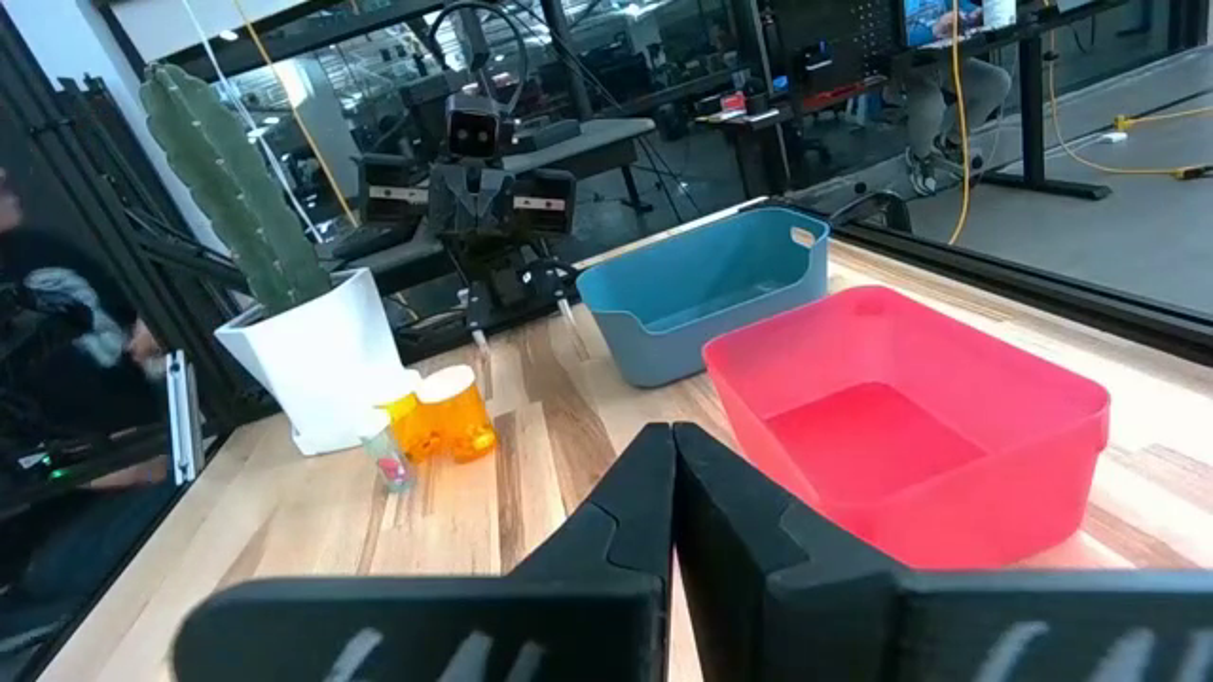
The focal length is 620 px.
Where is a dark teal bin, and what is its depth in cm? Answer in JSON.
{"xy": [730, 273], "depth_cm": 61.4}
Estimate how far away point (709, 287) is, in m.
0.614
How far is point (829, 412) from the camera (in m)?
0.405
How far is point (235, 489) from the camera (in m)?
0.568
